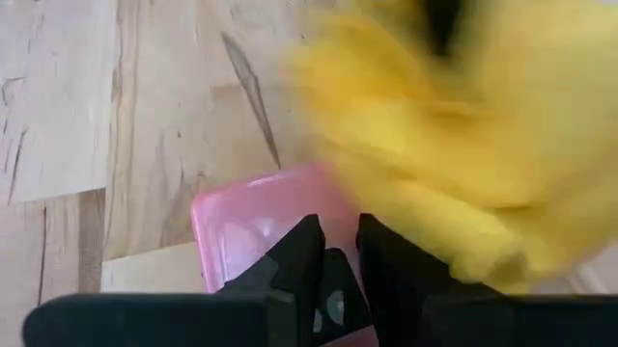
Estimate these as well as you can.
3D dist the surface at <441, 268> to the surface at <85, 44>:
180 mm.
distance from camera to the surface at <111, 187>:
113 mm.
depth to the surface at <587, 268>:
115 mm.
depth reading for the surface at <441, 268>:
68 mm.
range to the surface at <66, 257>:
100 mm.
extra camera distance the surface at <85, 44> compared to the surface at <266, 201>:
37 mm.
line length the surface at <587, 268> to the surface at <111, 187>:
178 mm.
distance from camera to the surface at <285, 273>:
65 mm.
